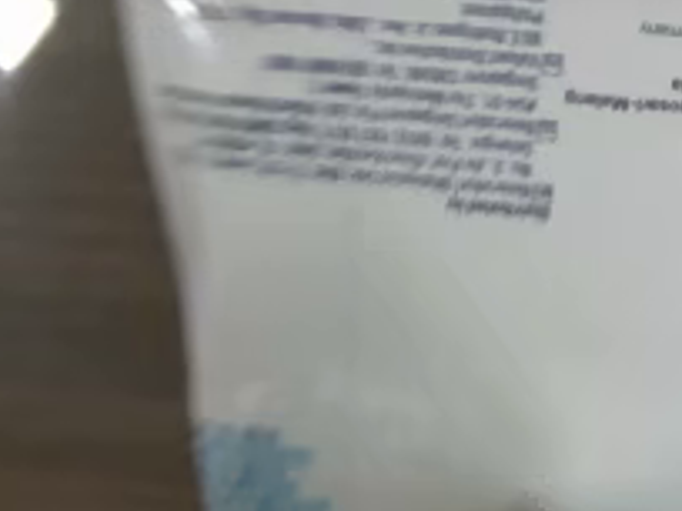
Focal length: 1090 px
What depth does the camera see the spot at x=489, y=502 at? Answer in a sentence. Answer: Seen from the camera, the spot at x=489, y=502 lies at a depth of 0.098 meters.
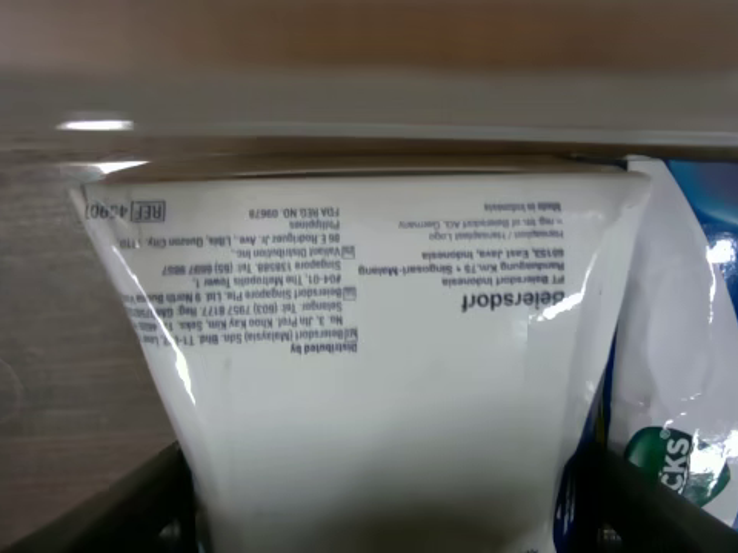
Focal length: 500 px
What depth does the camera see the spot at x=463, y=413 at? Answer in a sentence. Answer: Seen from the camera, the spot at x=463, y=413 lies at a depth of 0.071 meters.
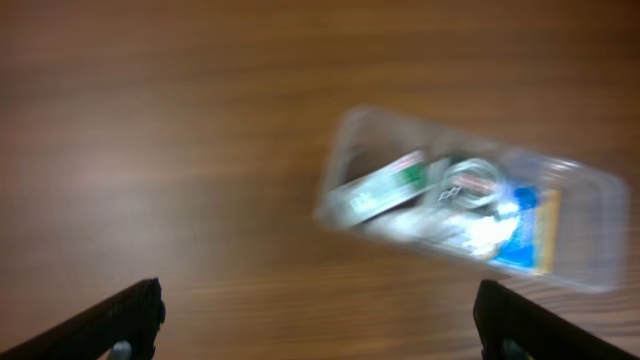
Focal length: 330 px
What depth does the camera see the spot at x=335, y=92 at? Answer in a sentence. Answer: Seen from the camera, the spot at x=335, y=92 lies at a depth of 0.464 meters.
